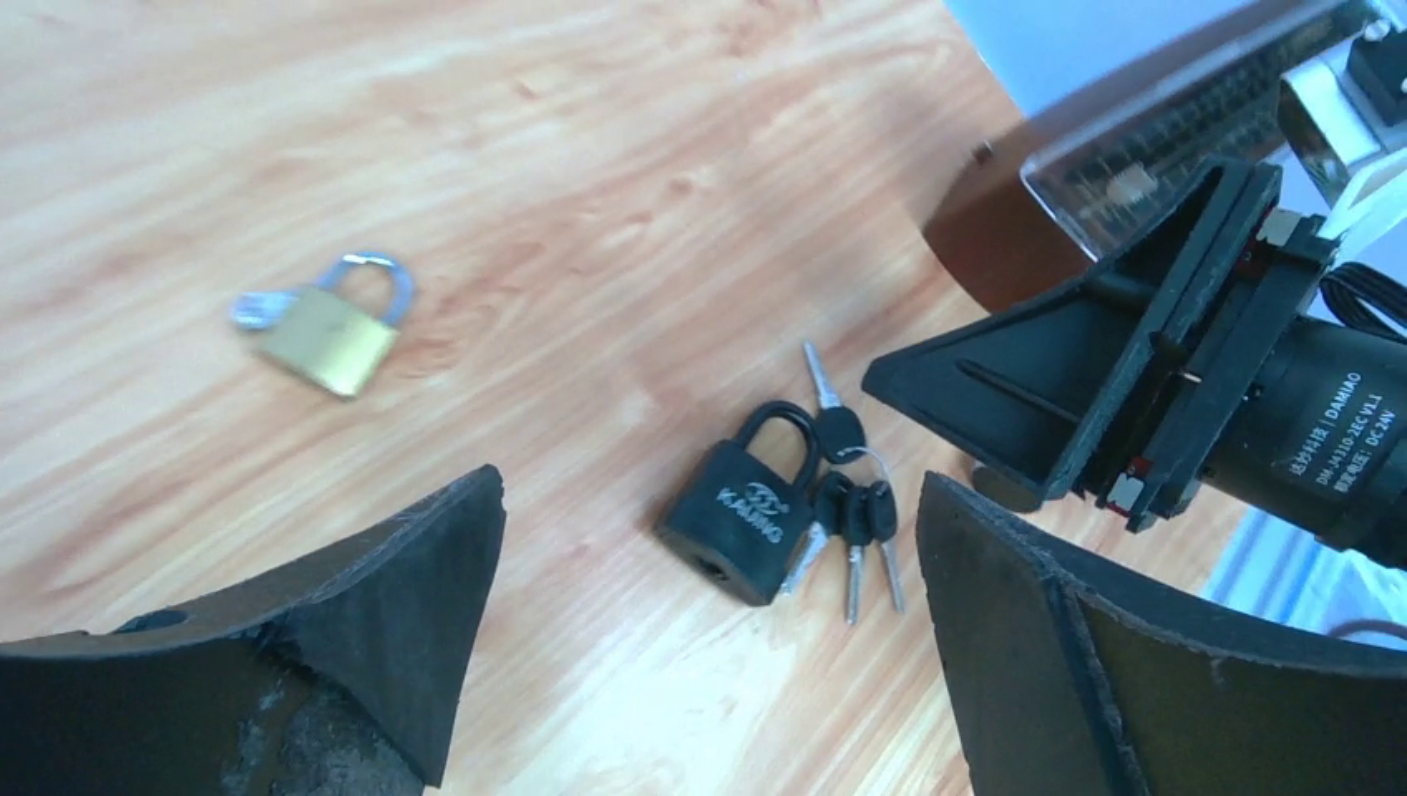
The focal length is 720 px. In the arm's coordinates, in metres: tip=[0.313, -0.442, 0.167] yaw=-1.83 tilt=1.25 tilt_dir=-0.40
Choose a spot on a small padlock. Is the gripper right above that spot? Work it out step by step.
Small padlock: at (329, 340)
Going straight down, the gripper lands at: (559, 563)
Gap right in the picture ≈ -0.093 m
Gap up in the picture ≈ 0.073 m
Picture right, in the arm's axes = (cos(yaw), sin(yaw)) = (cos(-1.83), sin(-1.83)) = (-0.256, -0.967)
Picture up, in the arm's axes = (-sin(yaw), cos(yaw)) = (0.967, -0.256)
Move = gap right · picture right + gap up · picture up = -0.093 · (-0.256, -0.967) + 0.073 · (0.967, -0.256) = (0.094, 0.071) m
Target = tip + move = (0.313, -0.442) + (0.094, 0.071) = (0.407, -0.371) m
Length of the move = √(0.094² + 0.071²) = 0.118 m
Lined up (within 0.02 m)? 0.118 ≥ 0.02, so no
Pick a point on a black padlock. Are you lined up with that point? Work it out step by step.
Black padlock: at (735, 521)
Going straight down, the gripper lands at: (559, 563)
Gap right in the picture ≈ 0.065 m
Gap up in the picture ≈ 0.017 m
Picture right, in the arm's axes = (cos(yaw), sin(yaw)) = (cos(-1.83), sin(-1.83)) = (-0.256, -0.967)
Picture up, in the arm's axes = (-sin(yaw), cos(yaw)) = (0.967, -0.256)
Move = gap right · picture right + gap up · picture up = 0.065 · (-0.256, -0.967) + 0.017 · (0.967, -0.256) = (0.000, -0.067) m
Target = tip + move = (0.313, -0.442) + (0.000, -0.067) = (0.313, -0.509) m
Length of the move = √(0.000² + (-0.067)²) = 0.067 m
Lined up (within 0.02 m)? 0.067 ≥ 0.02, so no
